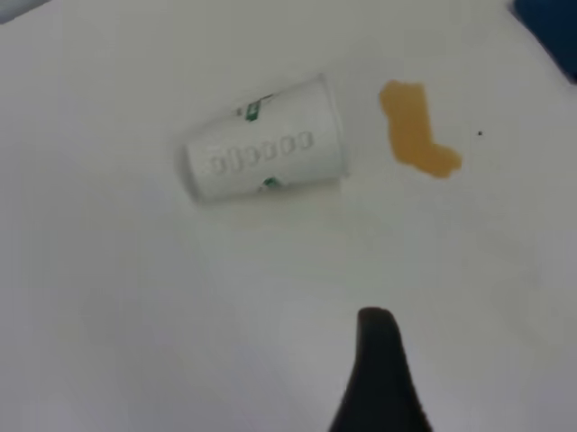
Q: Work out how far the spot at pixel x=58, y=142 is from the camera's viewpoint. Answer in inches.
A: About 21.0 inches from the camera.
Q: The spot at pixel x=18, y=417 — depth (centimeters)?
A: The depth is 48.2 centimeters.
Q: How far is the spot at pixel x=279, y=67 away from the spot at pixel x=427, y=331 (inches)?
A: About 11.6 inches, straight-line.
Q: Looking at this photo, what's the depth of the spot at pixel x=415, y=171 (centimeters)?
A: About 53.3 centimeters.
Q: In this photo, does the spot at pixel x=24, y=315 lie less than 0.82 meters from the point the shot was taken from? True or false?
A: true
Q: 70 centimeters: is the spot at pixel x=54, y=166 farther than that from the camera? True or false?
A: false
